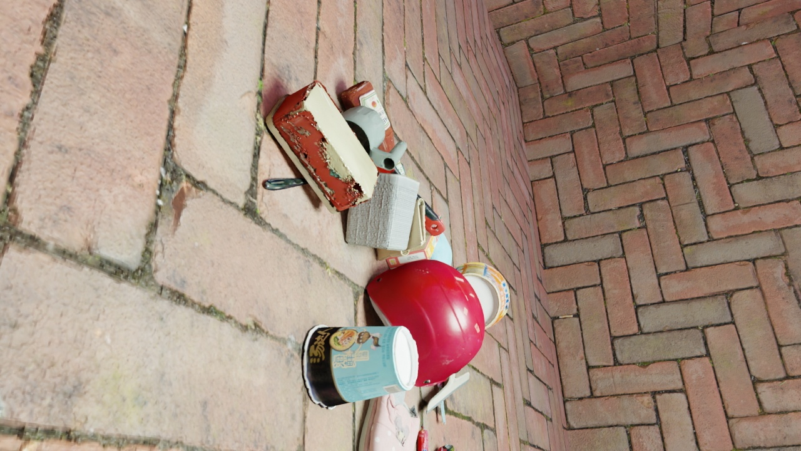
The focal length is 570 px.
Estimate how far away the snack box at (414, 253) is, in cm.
108.1
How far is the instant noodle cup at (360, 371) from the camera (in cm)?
73.4
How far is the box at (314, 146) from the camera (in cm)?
78.7
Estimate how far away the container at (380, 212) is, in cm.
90.5
